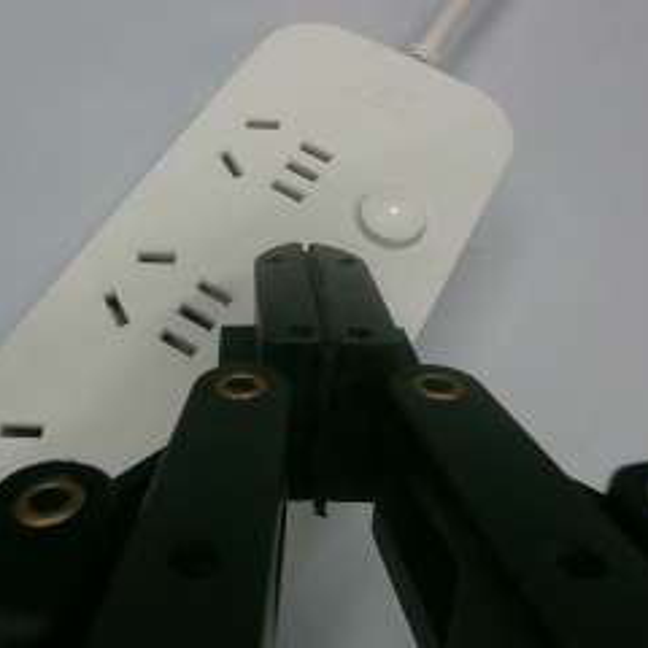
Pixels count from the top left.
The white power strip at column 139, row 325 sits 12.0 centimeters from the camera.
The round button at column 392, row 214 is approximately 1.5 centimeters in width.
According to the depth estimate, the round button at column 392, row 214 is 13.1 centimeters from the camera.
